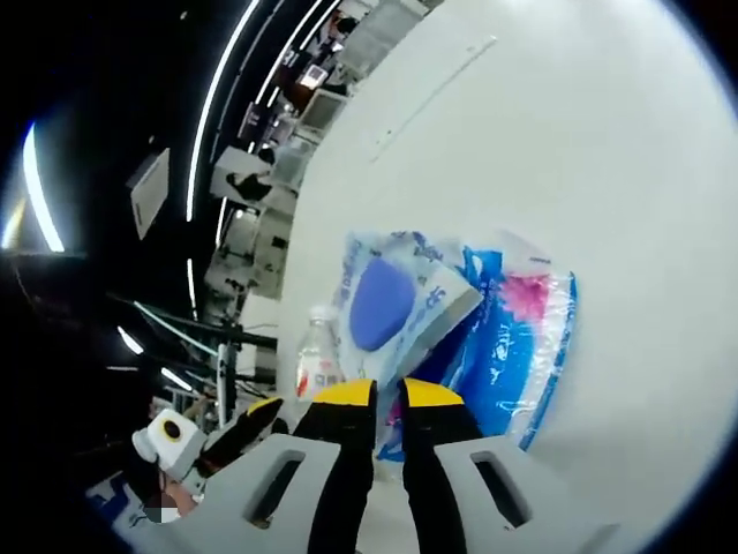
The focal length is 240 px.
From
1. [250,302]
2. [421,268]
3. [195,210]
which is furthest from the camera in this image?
[195,210]

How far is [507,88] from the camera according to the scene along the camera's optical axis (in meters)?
0.17

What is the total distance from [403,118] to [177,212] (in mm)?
5289

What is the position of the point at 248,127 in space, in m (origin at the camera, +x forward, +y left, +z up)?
(2.593, 1.856, 1.953)

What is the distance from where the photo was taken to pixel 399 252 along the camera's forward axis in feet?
0.65

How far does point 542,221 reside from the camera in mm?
128

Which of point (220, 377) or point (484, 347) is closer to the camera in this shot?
point (484, 347)

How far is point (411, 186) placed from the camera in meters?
0.26

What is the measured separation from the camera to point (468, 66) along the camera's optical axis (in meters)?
0.23

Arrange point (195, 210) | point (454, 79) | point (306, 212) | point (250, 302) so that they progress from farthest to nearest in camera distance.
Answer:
point (195, 210), point (250, 302), point (306, 212), point (454, 79)

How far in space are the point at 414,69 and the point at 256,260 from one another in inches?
183.71

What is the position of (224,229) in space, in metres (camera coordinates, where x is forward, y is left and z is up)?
(4.475, 3.452, 0.859)

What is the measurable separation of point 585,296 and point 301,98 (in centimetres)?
238.7

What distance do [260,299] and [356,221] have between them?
1835mm

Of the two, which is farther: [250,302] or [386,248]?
[250,302]

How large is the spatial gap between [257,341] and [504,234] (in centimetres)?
69.1

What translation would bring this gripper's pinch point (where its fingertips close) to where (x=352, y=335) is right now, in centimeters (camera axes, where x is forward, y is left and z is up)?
(8.0, 3.8, -0.3)

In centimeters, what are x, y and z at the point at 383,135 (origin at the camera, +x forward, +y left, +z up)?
(37.2, -0.2, 22.6)

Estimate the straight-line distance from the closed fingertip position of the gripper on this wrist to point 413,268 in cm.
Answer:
6.9

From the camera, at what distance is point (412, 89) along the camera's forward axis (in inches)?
13.47

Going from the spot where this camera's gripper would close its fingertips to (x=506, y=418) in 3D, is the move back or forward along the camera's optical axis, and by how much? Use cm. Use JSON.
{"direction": "back", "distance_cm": 3.7}

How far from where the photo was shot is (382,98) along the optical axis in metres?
0.45

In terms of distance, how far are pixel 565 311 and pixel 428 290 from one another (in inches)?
3.05

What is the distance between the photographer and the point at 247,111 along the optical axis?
94.99 inches

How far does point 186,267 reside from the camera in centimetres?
405.7

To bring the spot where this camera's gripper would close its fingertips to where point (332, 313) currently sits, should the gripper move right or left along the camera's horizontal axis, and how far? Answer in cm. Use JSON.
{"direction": "left", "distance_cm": 7.2}

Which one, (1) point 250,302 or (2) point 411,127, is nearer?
(2) point 411,127
